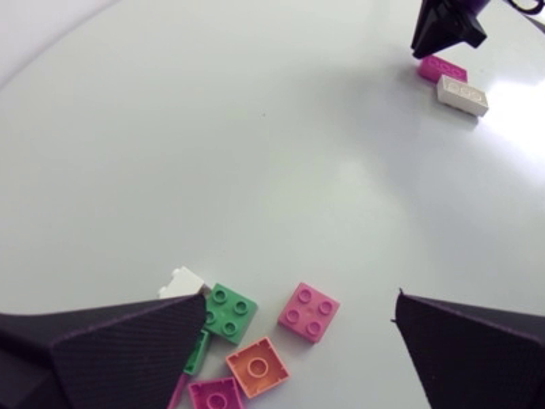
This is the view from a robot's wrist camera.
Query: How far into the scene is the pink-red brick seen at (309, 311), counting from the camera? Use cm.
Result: Around 19.9 cm
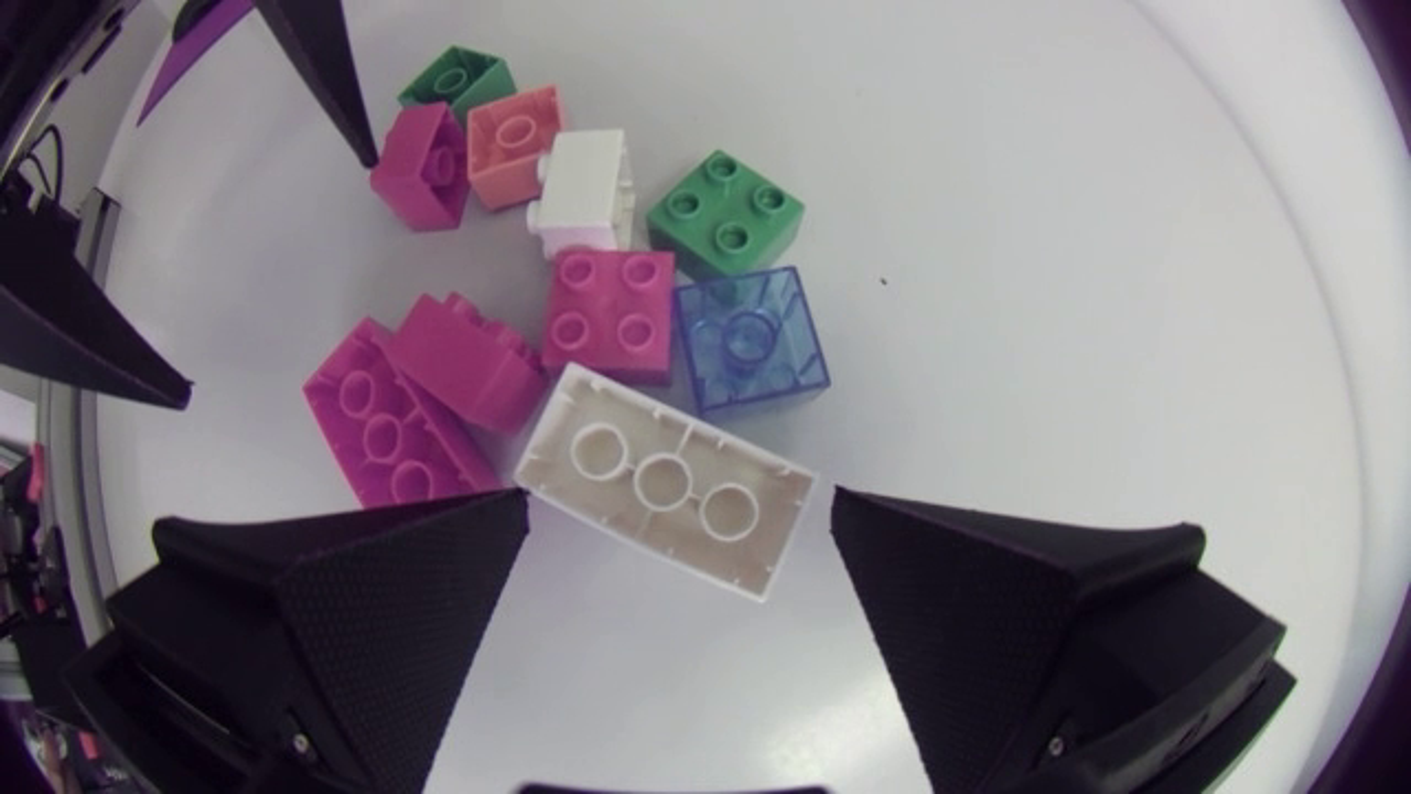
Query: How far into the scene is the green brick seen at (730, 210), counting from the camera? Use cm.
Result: Around 13.0 cm
